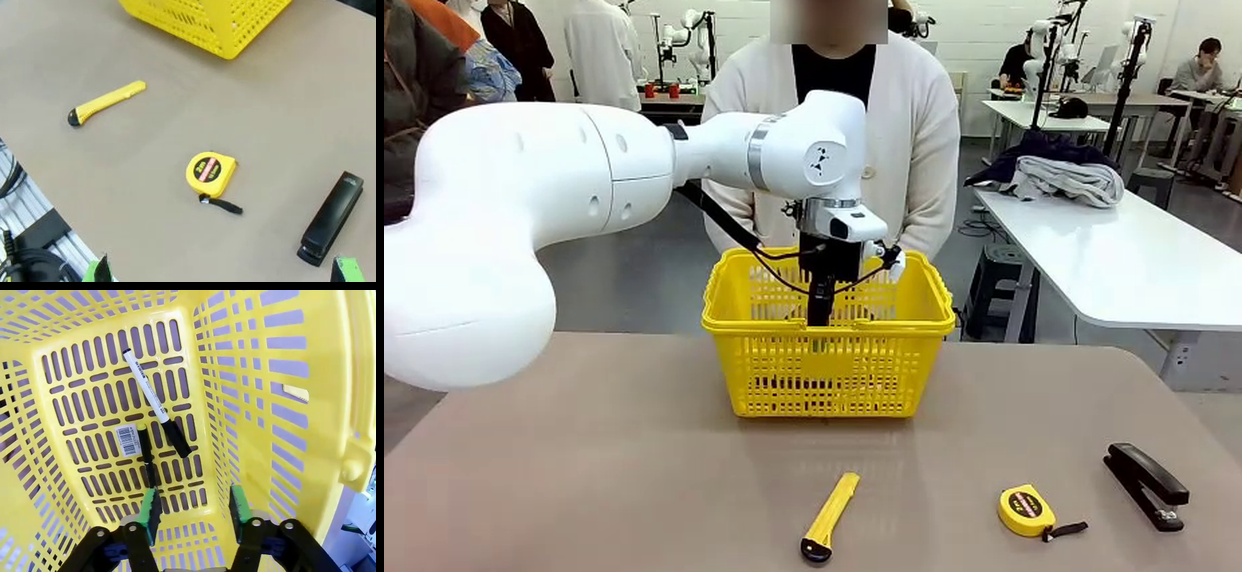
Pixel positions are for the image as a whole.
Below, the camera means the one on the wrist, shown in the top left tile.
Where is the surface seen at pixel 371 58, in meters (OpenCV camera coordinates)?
(0.290, -0.133, 0.578)

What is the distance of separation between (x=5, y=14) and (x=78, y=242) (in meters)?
0.64

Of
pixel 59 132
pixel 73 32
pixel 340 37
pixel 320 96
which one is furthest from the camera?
pixel 73 32

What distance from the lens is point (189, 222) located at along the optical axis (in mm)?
519

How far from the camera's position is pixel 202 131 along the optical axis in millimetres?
590

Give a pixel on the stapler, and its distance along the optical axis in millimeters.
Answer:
(330, 217), 432 millimeters

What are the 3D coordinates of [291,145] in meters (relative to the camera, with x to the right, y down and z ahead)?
(0.143, 0.007, 0.539)

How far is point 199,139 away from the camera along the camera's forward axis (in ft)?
1.92

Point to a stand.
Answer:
[62,220]

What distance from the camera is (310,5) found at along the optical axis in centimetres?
67.0

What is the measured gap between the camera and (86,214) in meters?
0.57

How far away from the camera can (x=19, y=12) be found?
93.4 cm

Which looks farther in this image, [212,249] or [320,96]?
[320,96]

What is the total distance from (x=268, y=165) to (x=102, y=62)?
382 millimetres

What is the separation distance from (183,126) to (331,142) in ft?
0.73

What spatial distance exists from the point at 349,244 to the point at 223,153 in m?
0.21

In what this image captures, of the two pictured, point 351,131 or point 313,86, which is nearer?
point 351,131

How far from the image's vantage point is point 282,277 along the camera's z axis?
1.477ft

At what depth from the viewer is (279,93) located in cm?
59.0
